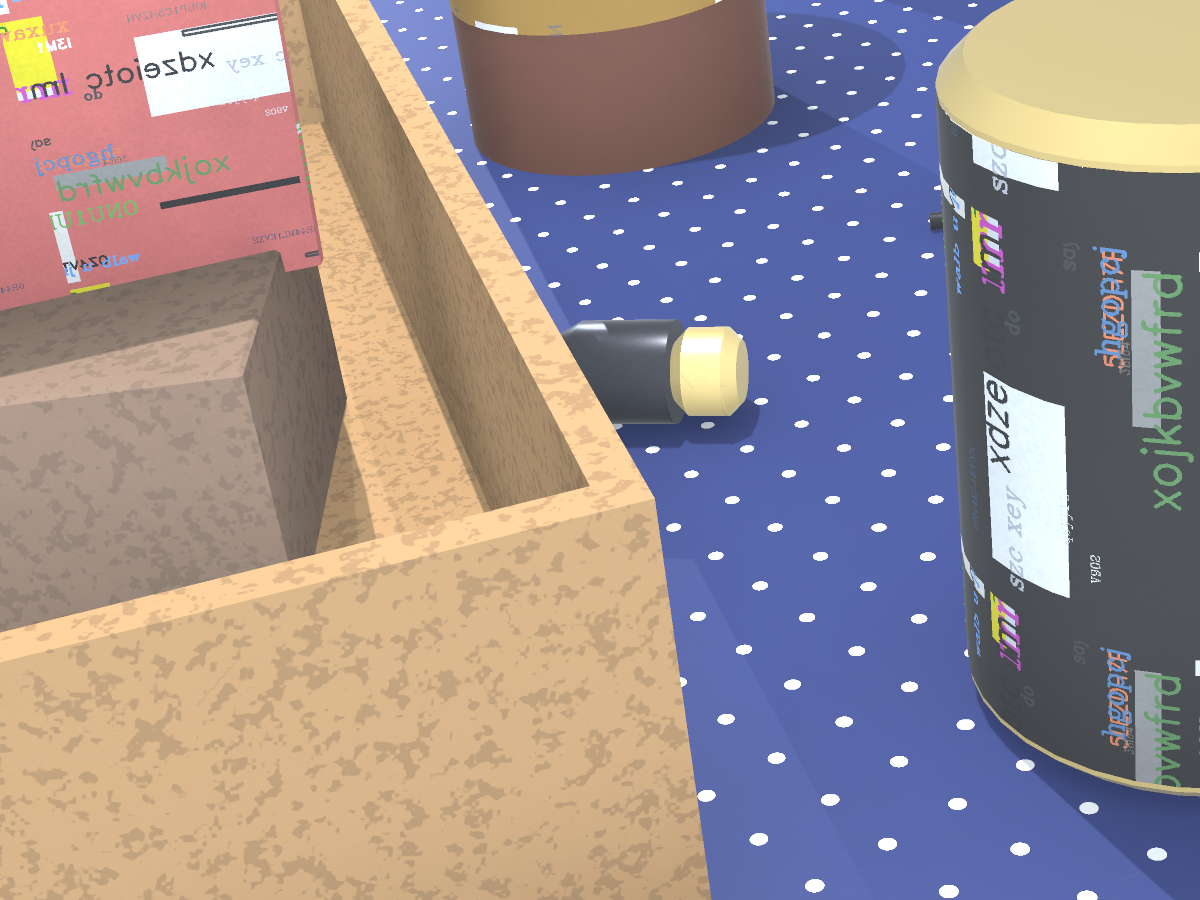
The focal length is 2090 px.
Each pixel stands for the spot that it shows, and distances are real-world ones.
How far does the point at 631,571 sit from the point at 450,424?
0.18 meters

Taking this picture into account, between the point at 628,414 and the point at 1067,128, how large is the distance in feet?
0.57

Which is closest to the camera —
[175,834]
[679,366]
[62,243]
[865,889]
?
[175,834]

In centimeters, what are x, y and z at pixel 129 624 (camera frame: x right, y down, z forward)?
(-5.9, 2.2, 26.4)

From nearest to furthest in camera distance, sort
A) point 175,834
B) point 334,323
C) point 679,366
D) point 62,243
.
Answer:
1. point 175,834
2. point 62,243
3. point 679,366
4. point 334,323

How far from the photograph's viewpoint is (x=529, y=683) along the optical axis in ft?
0.92

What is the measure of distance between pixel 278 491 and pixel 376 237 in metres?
0.17

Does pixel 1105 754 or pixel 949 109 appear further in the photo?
pixel 1105 754

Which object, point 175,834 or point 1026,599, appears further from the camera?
point 1026,599

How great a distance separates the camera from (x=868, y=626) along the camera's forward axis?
371 mm

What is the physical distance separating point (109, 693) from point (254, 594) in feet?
0.07

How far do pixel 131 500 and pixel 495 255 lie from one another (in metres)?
0.09

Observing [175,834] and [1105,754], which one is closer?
[175,834]

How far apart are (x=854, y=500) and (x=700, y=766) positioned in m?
0.08

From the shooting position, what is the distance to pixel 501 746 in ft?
0.94

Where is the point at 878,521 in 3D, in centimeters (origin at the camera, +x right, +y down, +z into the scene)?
(5.3, 1.4, 40.0)

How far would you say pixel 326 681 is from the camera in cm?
27.3

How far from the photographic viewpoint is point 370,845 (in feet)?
0.94

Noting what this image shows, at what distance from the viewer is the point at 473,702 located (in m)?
0.28

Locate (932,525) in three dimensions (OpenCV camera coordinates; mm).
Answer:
(63, 14, 397)

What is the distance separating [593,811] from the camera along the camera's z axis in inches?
11.59

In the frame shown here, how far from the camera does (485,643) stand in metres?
0.28

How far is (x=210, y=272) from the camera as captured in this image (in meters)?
0.41
